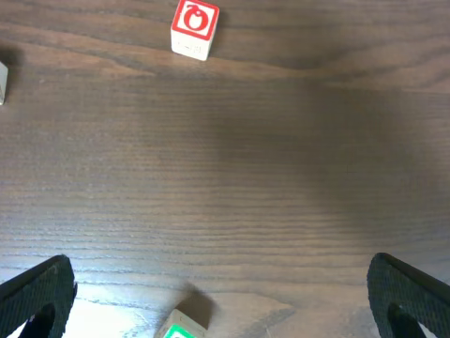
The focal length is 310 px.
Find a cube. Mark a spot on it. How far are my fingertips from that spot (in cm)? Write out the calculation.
Where the fingertips would meet: pixel (215, 279), depth ≈ 9.5 cm
Cube: pixel (195, 19), depth ≈ 22.1 cm
Ahead = object depth − fingertip depth = 22.1 − 9.5 = 12.6 cm
Right of the fingertips ≈ -1.5 cm
Down from the fingertips ≈ -14.3 cm
Straight-line distance = √(ahead² + right² + down²) = √(12.6² + (-1.5)² + (-14.3)²) = 19.1 cm
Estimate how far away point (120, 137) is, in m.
0.232
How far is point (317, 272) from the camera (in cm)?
23.5
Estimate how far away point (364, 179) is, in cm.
25.0
